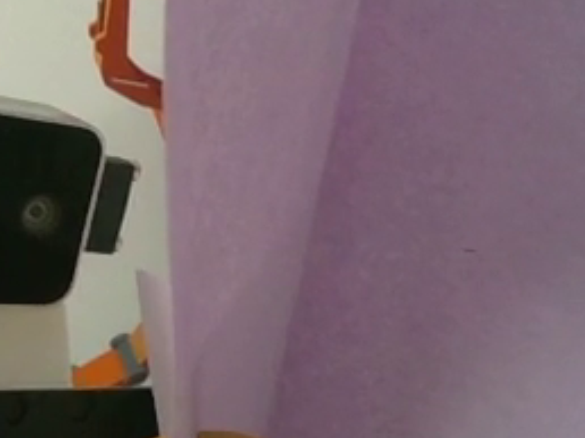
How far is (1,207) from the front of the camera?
18.6cm

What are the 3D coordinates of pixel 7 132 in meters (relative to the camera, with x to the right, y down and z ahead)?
(-0.060, -0.018, 0.181)

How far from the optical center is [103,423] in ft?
0.64

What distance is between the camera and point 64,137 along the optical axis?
18.9cm

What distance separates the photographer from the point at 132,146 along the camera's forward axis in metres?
0.71

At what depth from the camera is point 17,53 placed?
651 millimetres

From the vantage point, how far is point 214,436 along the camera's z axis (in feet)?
0.30

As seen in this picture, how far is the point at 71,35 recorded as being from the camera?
2.180 feet

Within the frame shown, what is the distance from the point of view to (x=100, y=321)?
71.3 cm

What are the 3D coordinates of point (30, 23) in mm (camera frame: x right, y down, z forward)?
(-198, -147, 650)

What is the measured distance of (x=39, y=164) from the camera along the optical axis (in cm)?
18.7
